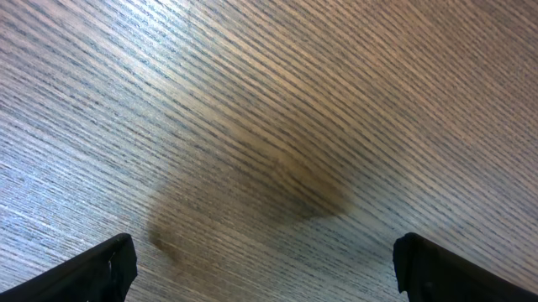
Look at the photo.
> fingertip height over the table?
Around 1.8 centimeters.
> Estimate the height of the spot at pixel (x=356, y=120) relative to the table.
Around 0.0 centimeters.
